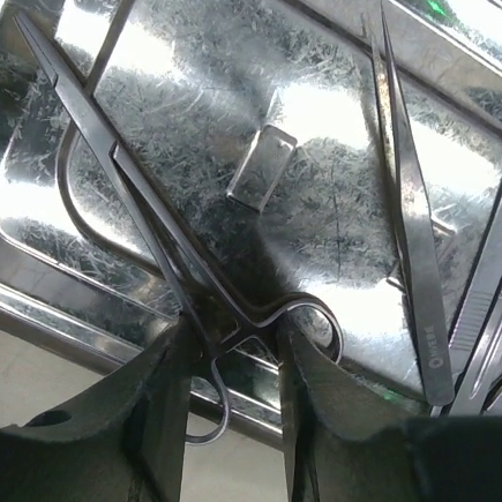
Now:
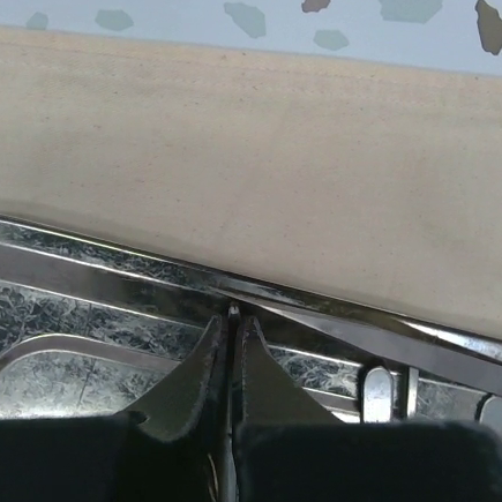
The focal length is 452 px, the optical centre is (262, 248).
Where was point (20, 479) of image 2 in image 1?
on the gripper
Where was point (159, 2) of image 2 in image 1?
out of view
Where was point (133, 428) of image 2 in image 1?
on the gripper
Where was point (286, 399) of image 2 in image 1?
on the gripper
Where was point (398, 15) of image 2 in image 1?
out of view
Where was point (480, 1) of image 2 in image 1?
out of view
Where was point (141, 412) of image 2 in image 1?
on the gripper
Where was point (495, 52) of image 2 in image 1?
out of view
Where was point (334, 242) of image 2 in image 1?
out of view
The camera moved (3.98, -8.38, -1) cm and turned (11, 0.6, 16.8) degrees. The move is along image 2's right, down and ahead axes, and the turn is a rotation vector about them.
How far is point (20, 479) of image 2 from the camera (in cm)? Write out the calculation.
In image 1: it moves with the camera, so can't triangulate
Depth by eye ≈ 3.0 cm
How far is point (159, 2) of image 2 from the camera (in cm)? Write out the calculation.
In image 1: out of view, so can't triangulate
Depth by eye ≈ 14.4 cm
